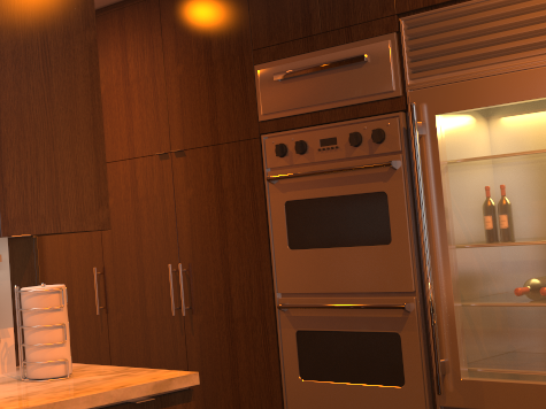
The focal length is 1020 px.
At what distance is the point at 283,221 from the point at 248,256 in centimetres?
28

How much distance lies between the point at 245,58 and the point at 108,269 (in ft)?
4.77

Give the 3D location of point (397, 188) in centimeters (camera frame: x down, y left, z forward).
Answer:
(-6, -49, 416)

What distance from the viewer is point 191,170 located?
4950 millimetres

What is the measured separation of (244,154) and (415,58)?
3.24ft

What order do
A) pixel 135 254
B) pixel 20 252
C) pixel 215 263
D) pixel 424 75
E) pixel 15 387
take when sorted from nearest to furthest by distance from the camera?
1. pixel 15 387
2. pixel 20 252
3. pixel 424 75
4. pixel 215 263
5. pixel 135 254

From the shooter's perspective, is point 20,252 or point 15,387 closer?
point 15,387

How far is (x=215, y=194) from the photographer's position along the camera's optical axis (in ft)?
15.9

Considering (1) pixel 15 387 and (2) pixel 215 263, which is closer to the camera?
(1) pixel 15 387

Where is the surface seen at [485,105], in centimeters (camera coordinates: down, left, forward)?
(-37, -78, 388)

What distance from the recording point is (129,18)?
17.1ft

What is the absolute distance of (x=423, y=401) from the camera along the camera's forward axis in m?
4.13

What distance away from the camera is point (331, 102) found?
4.36 m

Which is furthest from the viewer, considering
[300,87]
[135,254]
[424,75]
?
[135,254]

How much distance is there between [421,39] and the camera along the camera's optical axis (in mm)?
4072

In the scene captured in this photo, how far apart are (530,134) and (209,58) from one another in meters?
1.66

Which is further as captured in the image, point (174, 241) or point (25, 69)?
point (174, 241)

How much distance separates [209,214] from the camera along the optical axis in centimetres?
488

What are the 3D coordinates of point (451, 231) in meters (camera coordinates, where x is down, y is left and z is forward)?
(0.10, -0.68, 4.02)

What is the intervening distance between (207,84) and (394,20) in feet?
3.54

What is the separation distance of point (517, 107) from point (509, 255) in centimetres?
54

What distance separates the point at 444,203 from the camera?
4010 mm

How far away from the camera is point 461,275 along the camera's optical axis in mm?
4003
